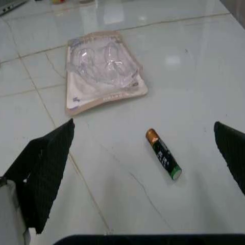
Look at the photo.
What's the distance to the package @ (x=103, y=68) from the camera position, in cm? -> 24 centimetres from the camera.
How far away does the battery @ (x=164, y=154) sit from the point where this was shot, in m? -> 0.13 metres.
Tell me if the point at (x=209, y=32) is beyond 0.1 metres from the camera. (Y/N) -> Y
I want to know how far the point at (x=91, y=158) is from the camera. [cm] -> Somewhere near 14 centimetres.
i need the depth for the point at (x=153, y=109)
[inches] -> Approximately 7 inches.
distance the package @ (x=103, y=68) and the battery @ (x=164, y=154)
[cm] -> roughly 15 centimetres
